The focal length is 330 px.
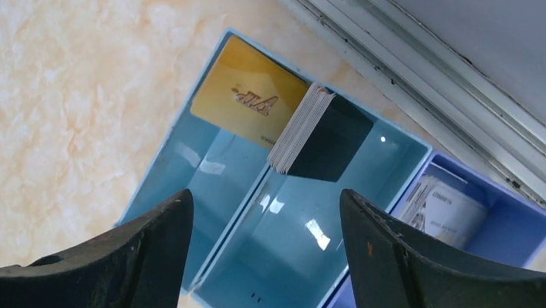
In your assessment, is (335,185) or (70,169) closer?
(335,185)

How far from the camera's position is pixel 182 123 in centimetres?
24.4

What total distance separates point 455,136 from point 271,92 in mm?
156

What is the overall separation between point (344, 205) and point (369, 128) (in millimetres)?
127

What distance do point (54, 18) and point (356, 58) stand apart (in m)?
0.307

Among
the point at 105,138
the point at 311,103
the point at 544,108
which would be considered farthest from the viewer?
the point at 105,138

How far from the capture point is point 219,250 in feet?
0.761

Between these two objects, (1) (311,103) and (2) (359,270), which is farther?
(1) (311,103)

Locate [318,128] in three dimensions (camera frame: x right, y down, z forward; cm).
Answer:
(2.7, -1.5, 19.9)

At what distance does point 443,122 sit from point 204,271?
22.1cm

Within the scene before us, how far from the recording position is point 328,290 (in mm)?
215

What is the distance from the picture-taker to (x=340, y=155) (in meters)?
0.243

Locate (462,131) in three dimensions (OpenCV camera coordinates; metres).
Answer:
(0.152, -0.018, 0.264)

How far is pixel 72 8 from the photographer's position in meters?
0.333

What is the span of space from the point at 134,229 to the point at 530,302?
0.092 metres

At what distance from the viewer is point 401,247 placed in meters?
0.084

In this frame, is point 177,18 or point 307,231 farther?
point 177,18

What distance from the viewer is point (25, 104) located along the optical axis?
354mm

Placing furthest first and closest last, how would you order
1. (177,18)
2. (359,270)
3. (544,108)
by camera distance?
(177,18) → (544,108) → (359,270)

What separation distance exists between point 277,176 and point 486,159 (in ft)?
0.555

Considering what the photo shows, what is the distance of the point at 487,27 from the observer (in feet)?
0.739

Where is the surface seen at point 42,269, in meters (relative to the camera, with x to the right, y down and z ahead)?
(-0.045, 0.023, 0.065)

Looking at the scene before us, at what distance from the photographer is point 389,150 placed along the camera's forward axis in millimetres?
258
